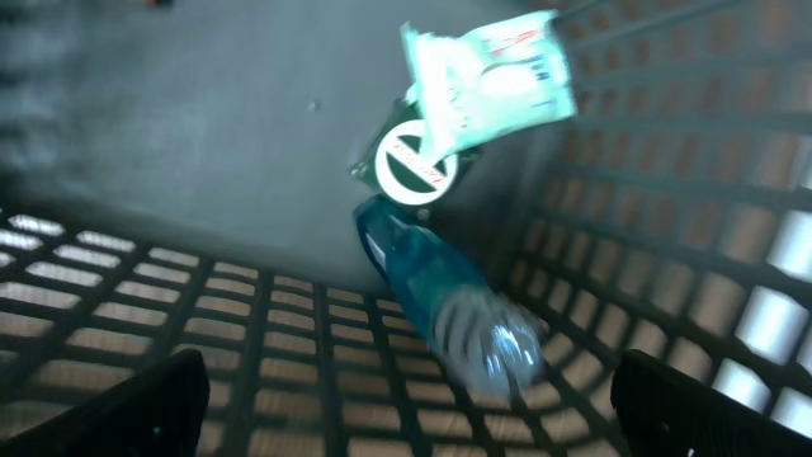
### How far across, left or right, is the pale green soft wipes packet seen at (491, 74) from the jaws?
right 5.6cm

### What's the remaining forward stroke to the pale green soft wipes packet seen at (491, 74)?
22.5cm

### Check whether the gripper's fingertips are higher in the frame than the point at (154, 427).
yes

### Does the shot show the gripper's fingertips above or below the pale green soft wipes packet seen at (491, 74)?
below

